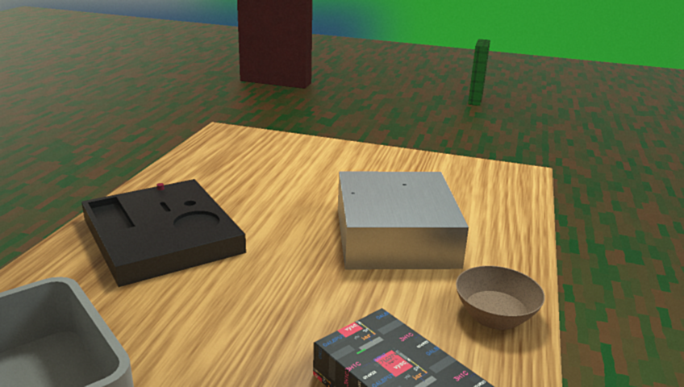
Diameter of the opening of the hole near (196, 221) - 2.1in
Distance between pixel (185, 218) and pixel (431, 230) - 11.3in
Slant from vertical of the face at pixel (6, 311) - 0 deg
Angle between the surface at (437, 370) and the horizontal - 0 deg
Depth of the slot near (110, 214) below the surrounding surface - 0.4in
